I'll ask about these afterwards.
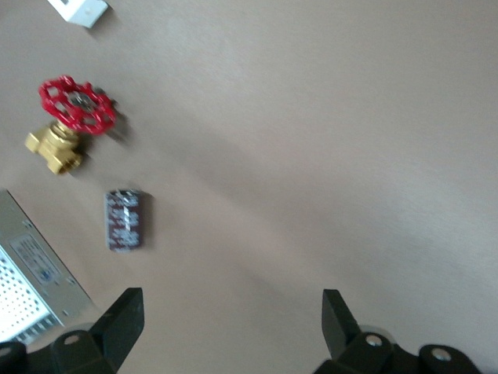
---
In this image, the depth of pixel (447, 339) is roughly 10.3 inches.
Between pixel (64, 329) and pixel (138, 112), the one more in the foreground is pixel (138, 112).
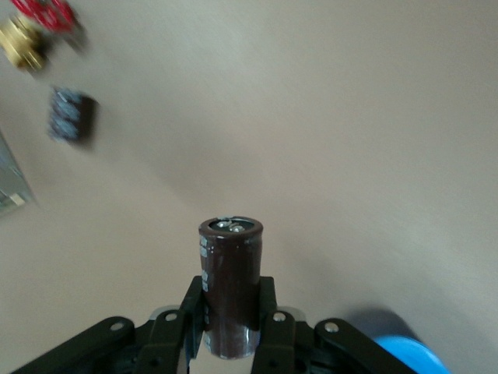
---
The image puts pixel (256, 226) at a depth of 5.4 inches.
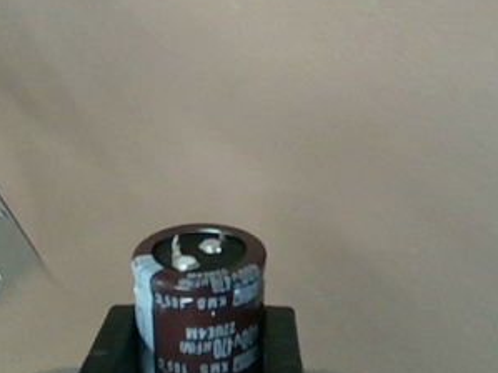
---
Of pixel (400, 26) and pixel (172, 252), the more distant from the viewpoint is pixel (400, 26).
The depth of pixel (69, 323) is 11.6 inches.
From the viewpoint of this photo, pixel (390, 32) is 9.3 inches away.
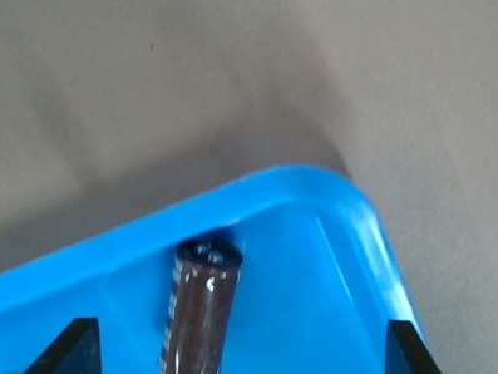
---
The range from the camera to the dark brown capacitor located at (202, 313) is 8.2 inches.
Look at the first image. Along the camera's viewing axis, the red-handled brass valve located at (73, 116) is 8.4 inches out.
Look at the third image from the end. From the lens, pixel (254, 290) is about 5.3 inches away.
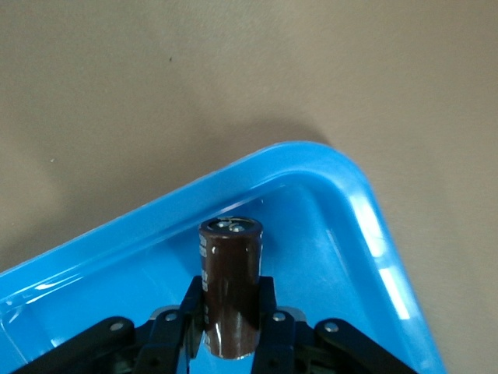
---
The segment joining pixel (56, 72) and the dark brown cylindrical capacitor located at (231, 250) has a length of 5.3 inches.
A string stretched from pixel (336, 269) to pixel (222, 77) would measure 4.8 inches.
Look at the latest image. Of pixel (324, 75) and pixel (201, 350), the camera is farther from pixel (201, 350).
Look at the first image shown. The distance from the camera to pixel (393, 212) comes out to 9.7 inches.
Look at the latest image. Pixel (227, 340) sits 5.5 inches from the camera.
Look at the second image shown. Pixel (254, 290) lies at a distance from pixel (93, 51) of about 11.0 inches.
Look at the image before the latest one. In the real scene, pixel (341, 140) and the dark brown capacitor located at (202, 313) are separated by 3.8 inches, point to point.
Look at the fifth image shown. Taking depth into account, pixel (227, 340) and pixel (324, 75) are 5.4 inches apart.
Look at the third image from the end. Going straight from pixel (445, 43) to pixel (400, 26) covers 0.7 inches.
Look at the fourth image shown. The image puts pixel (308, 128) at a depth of 8.4 inches.
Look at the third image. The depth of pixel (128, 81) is 10.0 inches.
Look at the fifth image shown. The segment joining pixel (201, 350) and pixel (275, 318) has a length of 3.8 inches.
